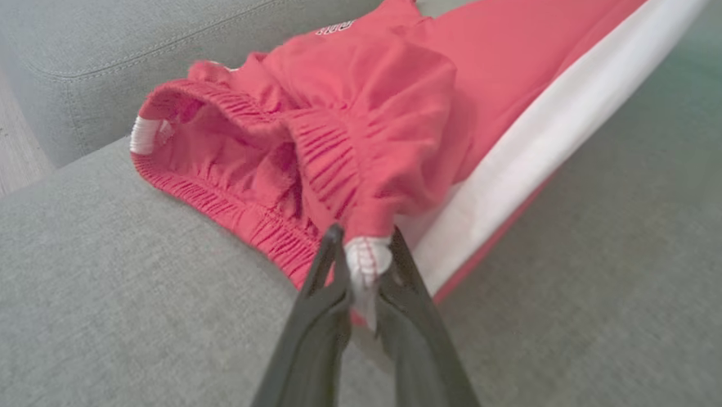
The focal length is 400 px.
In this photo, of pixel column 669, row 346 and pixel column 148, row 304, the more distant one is pixel column 148, row 304.
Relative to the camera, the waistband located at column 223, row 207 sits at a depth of 7.3 in.
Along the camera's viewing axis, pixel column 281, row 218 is 6.8 in out.
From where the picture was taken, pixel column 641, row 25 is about 6.2 in away.
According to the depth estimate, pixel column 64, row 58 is 15.1 in from the camera.
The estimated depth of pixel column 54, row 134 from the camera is 15.9 in.
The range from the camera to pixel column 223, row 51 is 17.0 in.
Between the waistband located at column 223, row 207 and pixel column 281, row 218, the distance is 1.3 in.
